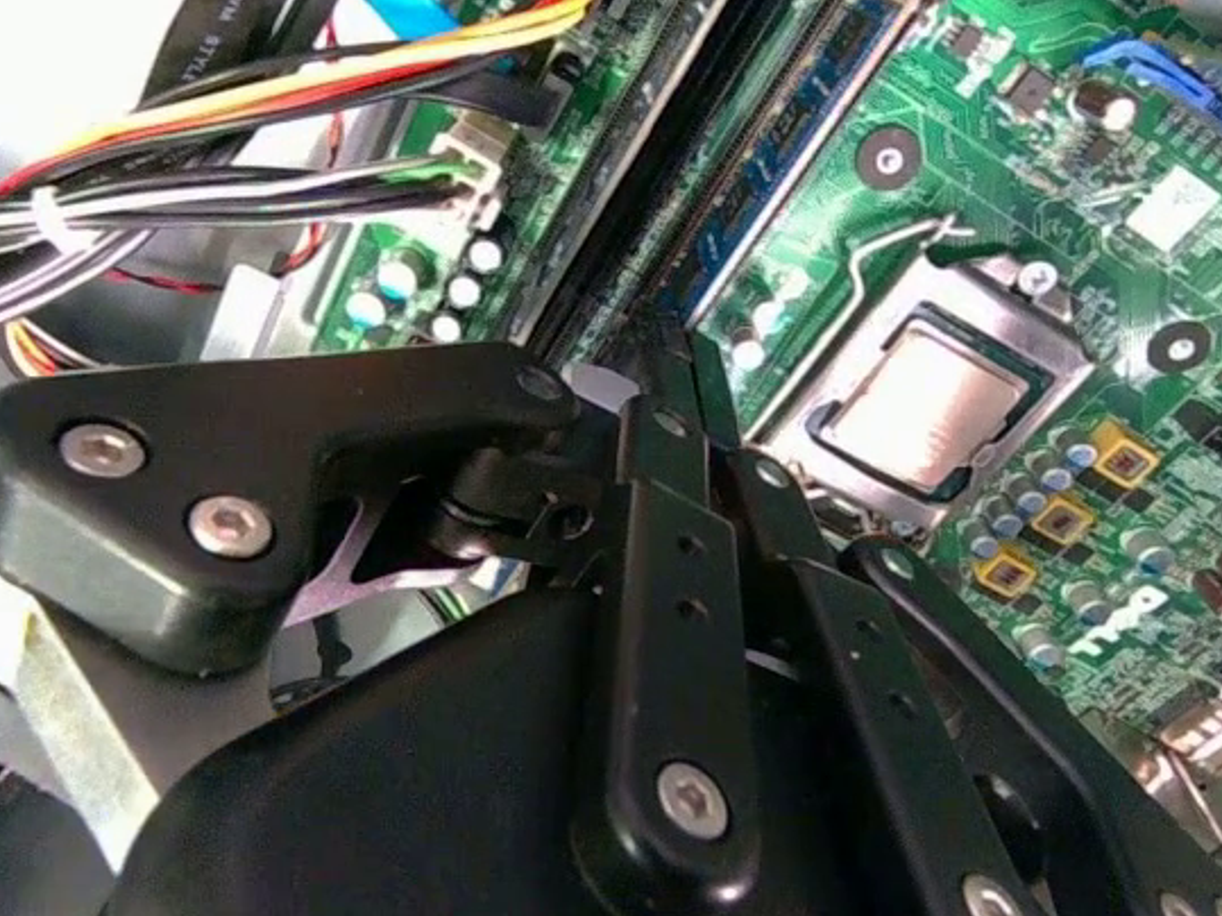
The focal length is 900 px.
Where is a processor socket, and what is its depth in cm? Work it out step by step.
Position in the image: (919, 402)
Edge pixels: (830, 492), (1016, 292)
Size in pixels = sqrt((1016 - 830)^2 + (492 - 292)^2) = 273 px
Actual size: about 5.6 cm
Distance = focal length * actual size / size in pixels = 900 * 5.6 / 273 = 18.5 cm
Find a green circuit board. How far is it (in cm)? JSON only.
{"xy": [1220, 255], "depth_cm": 17.0}
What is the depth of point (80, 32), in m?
0.18
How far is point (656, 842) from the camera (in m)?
0.06
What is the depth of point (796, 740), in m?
0.09
